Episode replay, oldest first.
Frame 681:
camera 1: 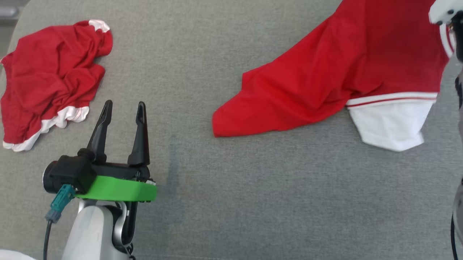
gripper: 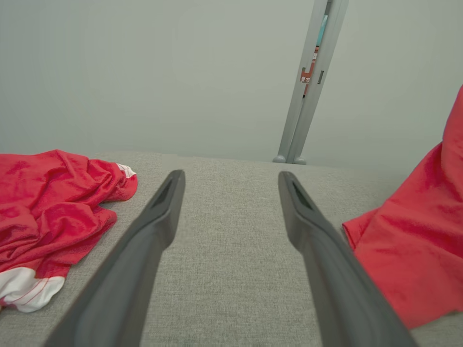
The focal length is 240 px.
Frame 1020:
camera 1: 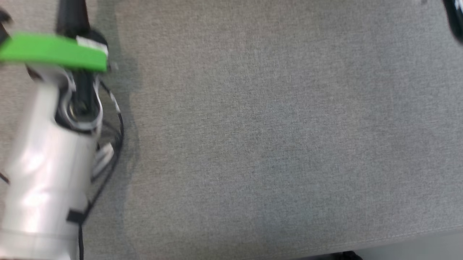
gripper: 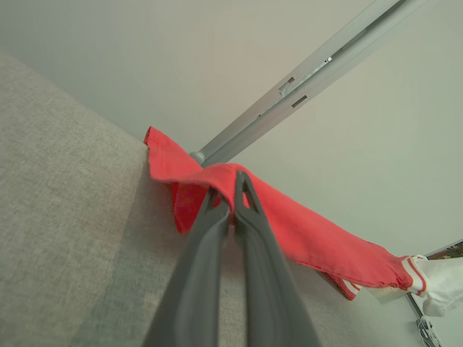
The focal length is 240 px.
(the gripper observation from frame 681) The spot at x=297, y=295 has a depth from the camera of 8.0 in.
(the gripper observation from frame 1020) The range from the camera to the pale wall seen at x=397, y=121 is 20.8 in.
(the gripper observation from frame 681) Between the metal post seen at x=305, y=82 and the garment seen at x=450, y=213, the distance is 18.8 in.
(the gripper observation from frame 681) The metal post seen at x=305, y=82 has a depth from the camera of 24.6 in.
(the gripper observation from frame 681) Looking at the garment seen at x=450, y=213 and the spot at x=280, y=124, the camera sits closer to the garment seen at x=450, y=213.
